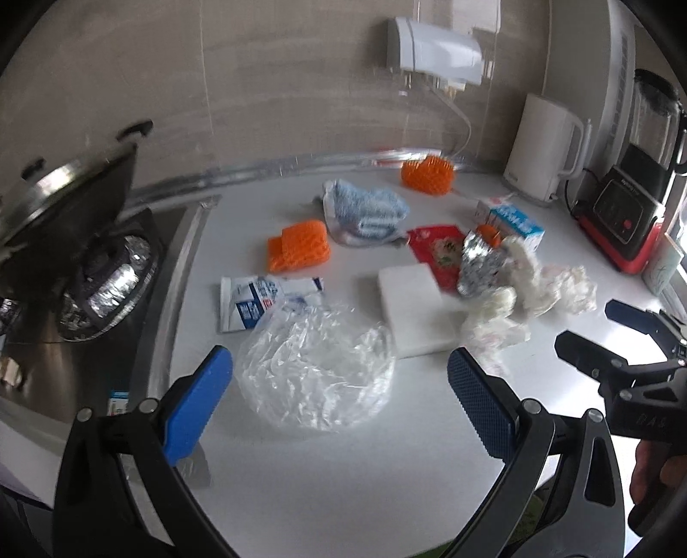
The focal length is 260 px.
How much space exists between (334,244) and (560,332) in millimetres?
319

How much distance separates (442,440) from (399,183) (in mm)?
433

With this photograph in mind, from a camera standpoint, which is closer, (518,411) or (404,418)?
(518,411)

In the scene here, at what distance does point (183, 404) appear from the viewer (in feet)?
0.222

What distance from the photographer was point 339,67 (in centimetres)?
36.4

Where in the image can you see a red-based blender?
(631, 223)

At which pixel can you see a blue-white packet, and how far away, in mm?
[258,301], 260 mm

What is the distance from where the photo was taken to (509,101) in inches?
17.30

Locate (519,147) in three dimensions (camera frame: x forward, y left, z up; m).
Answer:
(0.446, -0.413, 0.305)

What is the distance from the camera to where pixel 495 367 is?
215mm

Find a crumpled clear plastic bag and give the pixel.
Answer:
(316, 374)

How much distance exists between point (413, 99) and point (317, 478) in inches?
23.80

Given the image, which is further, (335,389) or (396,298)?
(396,298)

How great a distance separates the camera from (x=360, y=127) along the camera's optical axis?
462 millimetres

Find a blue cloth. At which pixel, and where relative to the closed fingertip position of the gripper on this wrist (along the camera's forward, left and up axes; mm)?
(365, 210), offset (211, -35, 126)

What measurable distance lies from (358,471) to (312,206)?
36.3cm

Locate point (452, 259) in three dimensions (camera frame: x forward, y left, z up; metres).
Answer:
(0.314, -0.144, 0.026)

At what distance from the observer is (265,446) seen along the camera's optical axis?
0.556 feet

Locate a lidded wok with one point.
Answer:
(60, 202)

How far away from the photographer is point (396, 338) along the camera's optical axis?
231 millimetres

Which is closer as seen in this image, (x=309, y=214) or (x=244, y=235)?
(x=244, y=235)

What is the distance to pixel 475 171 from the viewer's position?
559 mm
